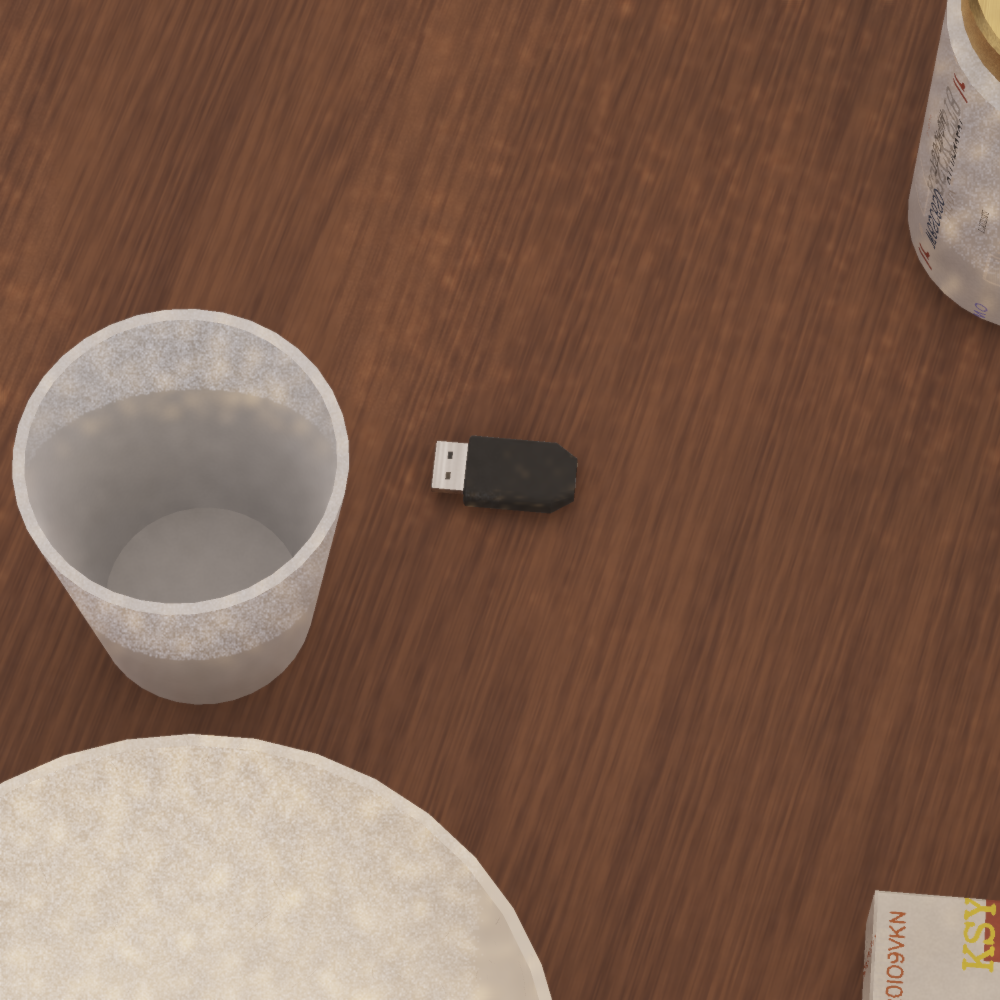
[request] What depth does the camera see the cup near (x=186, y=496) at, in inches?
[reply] 43.4
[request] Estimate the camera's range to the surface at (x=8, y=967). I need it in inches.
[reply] 41.0
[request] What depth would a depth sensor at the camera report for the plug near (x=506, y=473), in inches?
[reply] 43.6
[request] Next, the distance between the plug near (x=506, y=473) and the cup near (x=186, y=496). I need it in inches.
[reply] 3.4
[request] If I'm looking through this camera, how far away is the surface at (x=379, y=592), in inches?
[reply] 43.4
